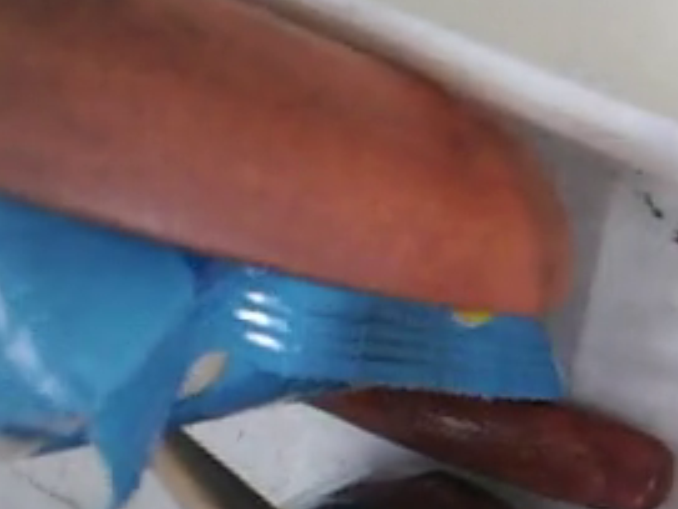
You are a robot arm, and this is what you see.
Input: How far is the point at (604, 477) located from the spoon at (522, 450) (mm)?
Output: About 13 mm.
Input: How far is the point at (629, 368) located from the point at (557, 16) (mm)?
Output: About 60 mm.
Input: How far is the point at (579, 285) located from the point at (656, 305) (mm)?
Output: About 13 mm.
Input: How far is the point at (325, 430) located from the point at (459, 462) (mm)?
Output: About 40 mm.
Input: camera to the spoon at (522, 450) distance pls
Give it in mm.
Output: About 187 mm.
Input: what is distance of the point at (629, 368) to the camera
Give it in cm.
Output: About 19.8 cm.
